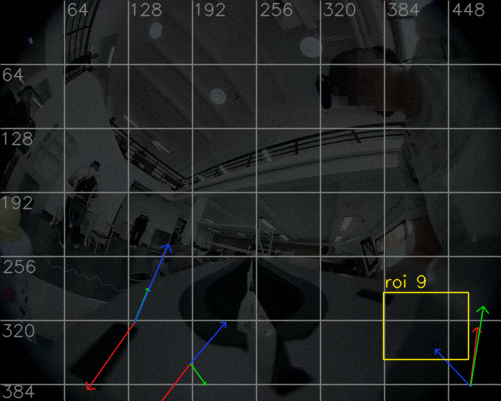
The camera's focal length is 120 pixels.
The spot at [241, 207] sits 4.3 metres from the camera.
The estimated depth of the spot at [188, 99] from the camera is 4.1 metres.
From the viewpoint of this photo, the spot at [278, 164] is 2.1 metres away.
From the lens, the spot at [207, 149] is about 5.6 metres away.
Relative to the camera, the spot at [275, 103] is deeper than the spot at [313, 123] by 1.0 metres.
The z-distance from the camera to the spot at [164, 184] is 4.9 metres.
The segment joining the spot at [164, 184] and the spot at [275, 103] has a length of 6.0 metres.
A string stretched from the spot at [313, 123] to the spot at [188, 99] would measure 5.4 metres.
